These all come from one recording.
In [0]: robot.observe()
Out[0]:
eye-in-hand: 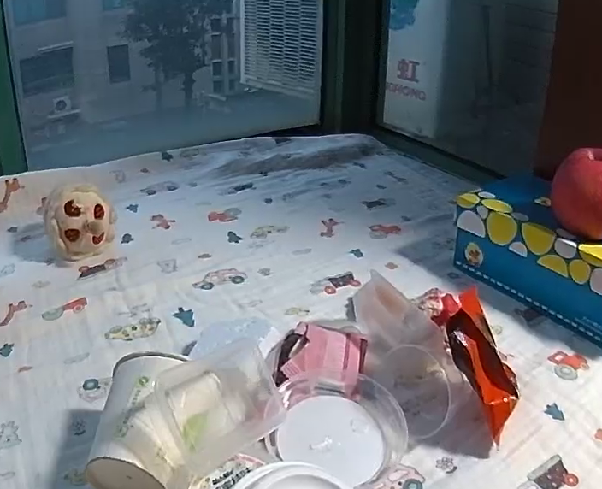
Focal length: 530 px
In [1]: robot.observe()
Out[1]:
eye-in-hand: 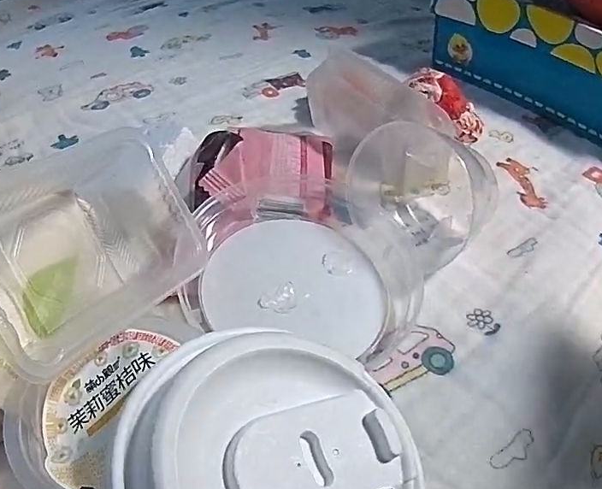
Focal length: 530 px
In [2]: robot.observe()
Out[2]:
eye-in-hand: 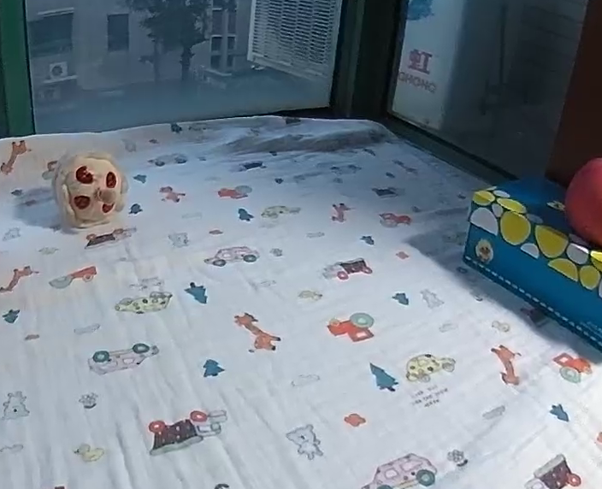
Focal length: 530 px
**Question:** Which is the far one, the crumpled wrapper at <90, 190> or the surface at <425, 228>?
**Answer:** the surface at <425, 228>

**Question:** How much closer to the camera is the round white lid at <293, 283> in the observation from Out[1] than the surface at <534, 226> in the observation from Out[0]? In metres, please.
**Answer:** 0.263m

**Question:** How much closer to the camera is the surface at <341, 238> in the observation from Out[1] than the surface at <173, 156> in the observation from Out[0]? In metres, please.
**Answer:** 0.592m

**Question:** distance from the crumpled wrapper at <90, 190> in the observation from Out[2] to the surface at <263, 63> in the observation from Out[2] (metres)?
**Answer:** about 0.477m

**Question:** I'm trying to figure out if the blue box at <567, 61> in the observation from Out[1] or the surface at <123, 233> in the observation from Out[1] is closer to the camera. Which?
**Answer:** the surface at <123, 233> in the observation from Out[1]

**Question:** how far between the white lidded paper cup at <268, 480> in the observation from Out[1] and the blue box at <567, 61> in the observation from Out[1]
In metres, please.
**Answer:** about 0.355m

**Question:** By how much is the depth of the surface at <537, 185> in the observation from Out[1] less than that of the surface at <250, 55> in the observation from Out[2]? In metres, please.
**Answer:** 0.571m

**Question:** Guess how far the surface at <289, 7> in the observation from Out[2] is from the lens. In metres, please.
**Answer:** about 0.866m

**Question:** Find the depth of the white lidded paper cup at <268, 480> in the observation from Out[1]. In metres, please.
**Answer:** about 0.111m

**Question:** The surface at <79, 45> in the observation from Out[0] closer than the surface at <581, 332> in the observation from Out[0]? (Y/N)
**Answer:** N

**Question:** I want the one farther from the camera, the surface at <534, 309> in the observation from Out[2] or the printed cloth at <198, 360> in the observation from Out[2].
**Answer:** the surface at <534, 309> in the observation from Out[2]

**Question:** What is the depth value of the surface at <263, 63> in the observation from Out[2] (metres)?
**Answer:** about 0.893m

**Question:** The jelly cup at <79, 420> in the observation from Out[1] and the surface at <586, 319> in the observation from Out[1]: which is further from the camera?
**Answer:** the surface at <586, 319> in the observation from Out[1]

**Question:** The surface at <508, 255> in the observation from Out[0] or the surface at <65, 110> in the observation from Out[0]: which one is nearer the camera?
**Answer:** the surface at <508, 255> in the observation from Out[0]

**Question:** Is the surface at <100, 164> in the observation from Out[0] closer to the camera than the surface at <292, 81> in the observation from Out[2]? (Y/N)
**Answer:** Y

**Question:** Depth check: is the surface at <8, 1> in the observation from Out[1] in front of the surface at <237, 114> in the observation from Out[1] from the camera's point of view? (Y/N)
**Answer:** N

